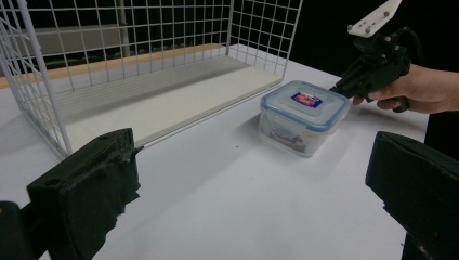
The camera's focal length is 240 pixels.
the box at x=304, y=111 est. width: 9.4 centimetres
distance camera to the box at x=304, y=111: 28.9 centimetres
